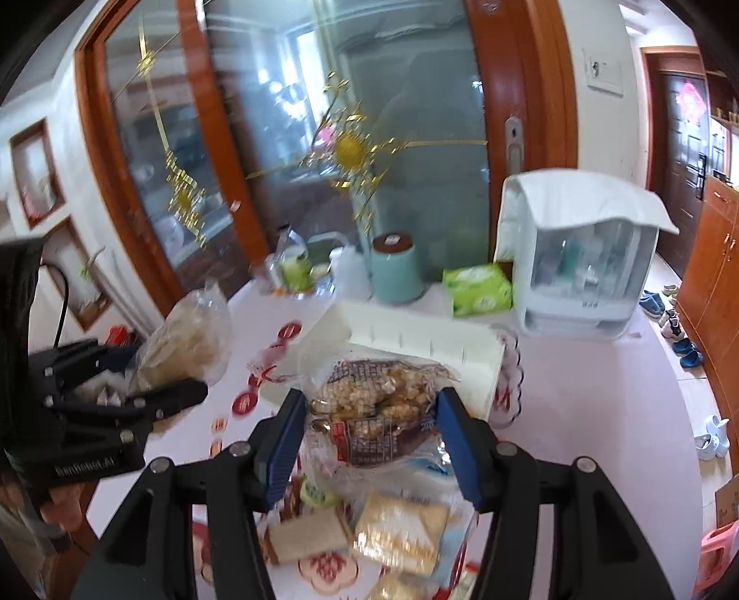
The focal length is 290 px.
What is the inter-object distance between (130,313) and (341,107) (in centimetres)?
153.0

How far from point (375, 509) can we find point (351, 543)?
0.180 feet

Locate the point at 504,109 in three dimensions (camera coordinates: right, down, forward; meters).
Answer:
(0.256, -0.372, 0.417)

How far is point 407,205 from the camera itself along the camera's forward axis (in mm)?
626

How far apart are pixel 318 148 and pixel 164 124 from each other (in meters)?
0.670

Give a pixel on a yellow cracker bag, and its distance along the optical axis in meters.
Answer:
(402, 532), 0.247 meters

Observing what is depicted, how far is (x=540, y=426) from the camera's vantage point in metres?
0.342

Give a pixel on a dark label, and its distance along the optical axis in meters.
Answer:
(384, 447), 0.096 meters

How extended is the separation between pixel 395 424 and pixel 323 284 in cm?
62.7

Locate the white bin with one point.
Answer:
(409, 345)

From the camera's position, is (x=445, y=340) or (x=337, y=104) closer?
(x=445, y=340)

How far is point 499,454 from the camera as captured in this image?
6.7cm

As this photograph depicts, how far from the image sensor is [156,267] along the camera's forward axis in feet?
3.538

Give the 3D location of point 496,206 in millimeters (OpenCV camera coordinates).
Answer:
(268, -203, 548)

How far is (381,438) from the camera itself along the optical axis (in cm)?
9.7

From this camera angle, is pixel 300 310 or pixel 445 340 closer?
pixel 445 340

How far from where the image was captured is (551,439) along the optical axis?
0.319m

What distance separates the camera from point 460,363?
1.534ft

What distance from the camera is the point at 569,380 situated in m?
0.387

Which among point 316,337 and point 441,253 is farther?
point 441,253

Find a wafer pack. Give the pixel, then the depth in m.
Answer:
(308,535), 0.260 m
